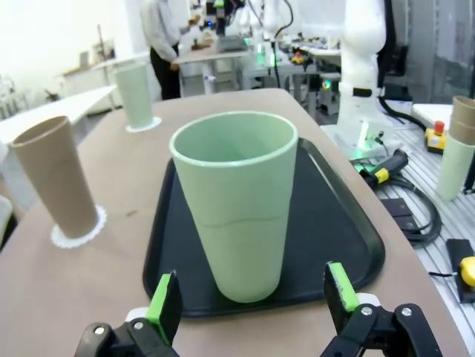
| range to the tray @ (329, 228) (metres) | 0.314 |
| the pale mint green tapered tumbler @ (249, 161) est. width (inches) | 2.8 |
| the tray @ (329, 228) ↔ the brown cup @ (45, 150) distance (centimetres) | 34.8 |
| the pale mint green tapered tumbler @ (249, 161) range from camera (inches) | 5.7 |
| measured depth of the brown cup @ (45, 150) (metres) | 0.253 |
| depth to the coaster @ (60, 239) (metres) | 0.333 |
